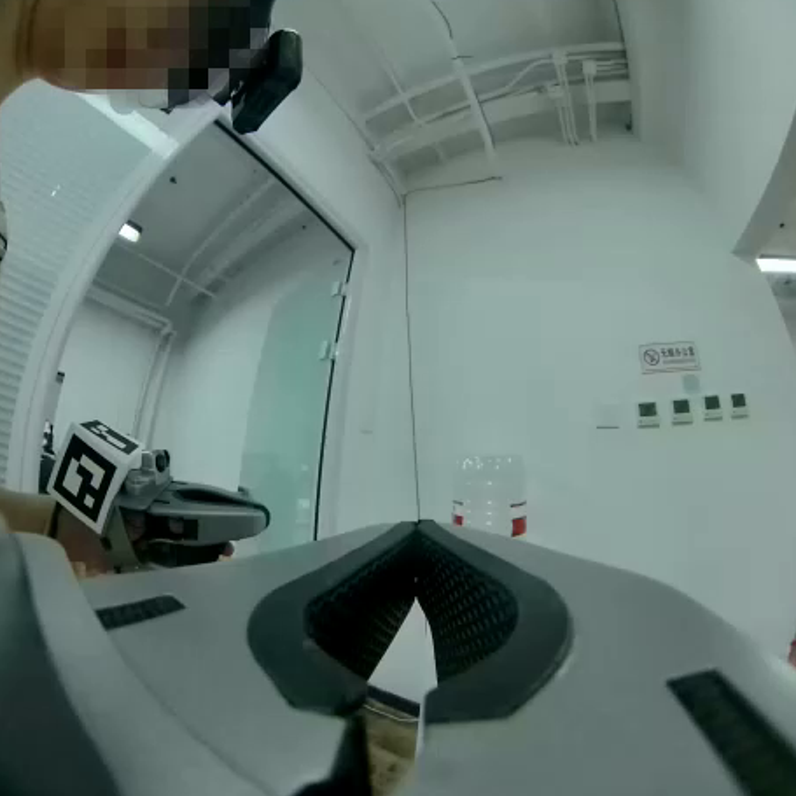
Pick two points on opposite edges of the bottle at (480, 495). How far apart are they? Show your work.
True size: about 21.6 cm
Edge pixels: (455, 495), (525, 495)
Size in pixels = 525 - 455 = 70 px
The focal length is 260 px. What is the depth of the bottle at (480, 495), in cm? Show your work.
Depth = focal length * true size / size in pixels = 260 * 21.6 / 70 = 80.2 cm
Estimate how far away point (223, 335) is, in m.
2.431
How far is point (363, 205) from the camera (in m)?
1.299
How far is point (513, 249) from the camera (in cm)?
118.7
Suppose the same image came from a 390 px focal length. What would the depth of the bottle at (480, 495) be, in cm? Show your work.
Depth = focal length * true size / size in pixels = 390 * 21.6 / 70 = 120.3 cm
